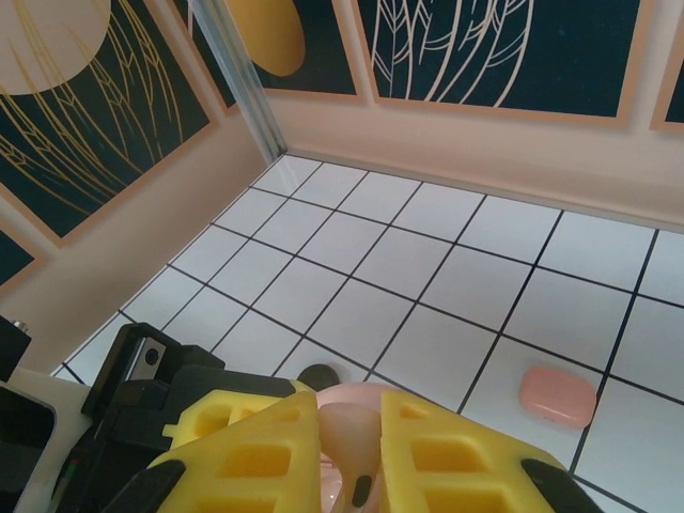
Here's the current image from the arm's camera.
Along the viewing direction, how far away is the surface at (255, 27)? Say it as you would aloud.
six hundred sixty-nine millimetres
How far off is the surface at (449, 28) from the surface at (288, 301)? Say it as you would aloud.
three hundred eighty-three millimetres
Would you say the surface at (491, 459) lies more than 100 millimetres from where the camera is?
no
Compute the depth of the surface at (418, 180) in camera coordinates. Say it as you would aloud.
six hundred forty-seven millimetres
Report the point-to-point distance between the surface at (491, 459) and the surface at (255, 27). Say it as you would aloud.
seven hundred forty-four millimetres
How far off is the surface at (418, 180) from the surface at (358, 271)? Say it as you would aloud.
one hundred ninety-two millimetres
